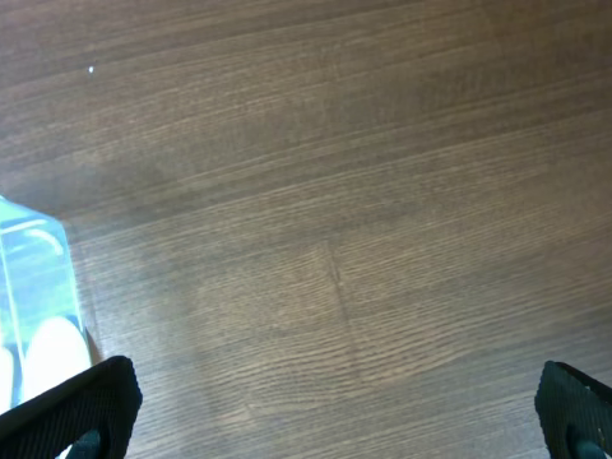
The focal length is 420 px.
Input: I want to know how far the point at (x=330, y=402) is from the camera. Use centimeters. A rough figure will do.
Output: 26
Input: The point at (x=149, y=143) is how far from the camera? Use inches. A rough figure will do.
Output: 12
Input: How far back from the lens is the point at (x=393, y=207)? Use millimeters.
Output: 283
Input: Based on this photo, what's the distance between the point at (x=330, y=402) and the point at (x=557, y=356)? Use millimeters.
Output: 151
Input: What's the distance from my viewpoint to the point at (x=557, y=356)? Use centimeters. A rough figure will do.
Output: 26
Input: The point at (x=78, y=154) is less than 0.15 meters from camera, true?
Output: No
